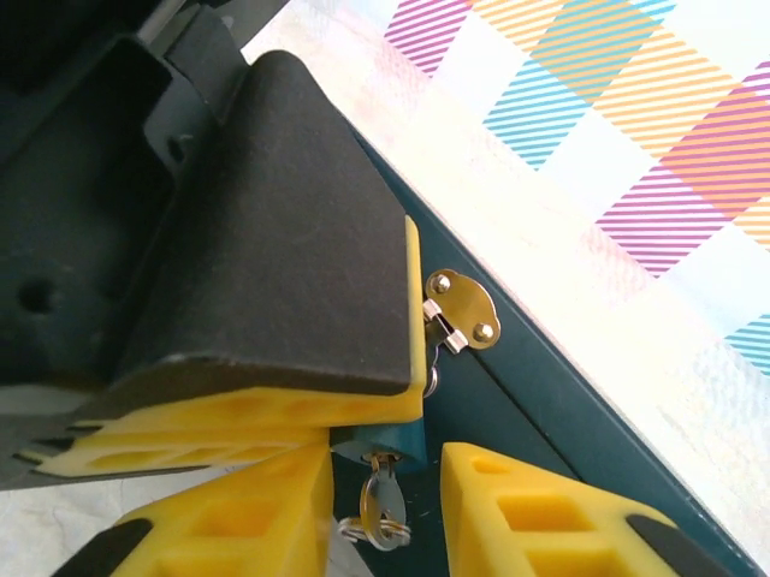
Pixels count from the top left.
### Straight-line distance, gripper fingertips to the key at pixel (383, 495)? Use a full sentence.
The key at pixel (383, 495) lies roughly 0.6 cm from the fingertips.

